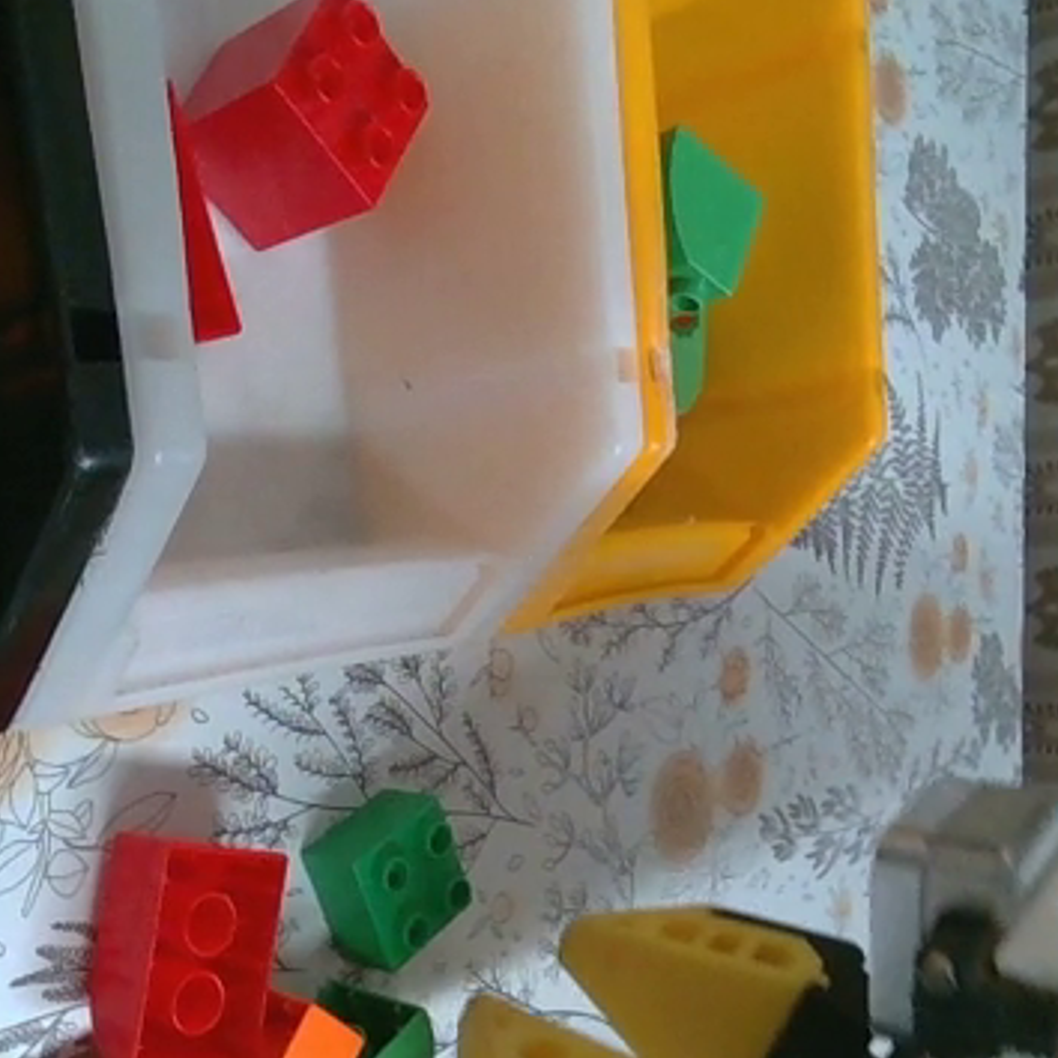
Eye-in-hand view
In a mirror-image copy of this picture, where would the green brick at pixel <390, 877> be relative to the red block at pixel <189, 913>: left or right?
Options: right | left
left
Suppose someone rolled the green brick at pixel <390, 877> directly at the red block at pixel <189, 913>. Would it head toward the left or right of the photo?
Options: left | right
left
